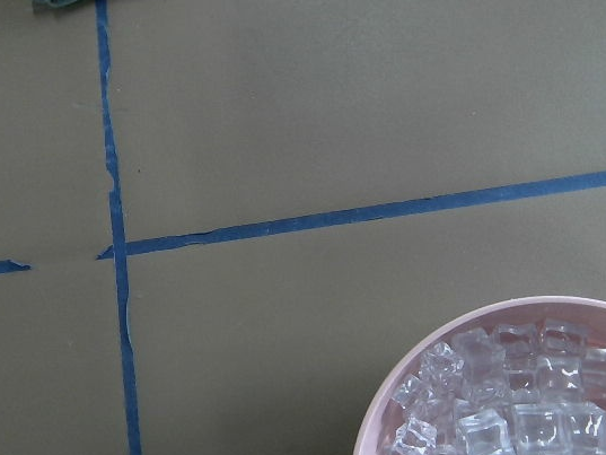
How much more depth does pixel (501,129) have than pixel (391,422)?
Around 6.3cm.
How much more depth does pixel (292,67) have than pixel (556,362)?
Around 10.7cm.
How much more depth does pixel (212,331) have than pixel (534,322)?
Around 9.6cm.
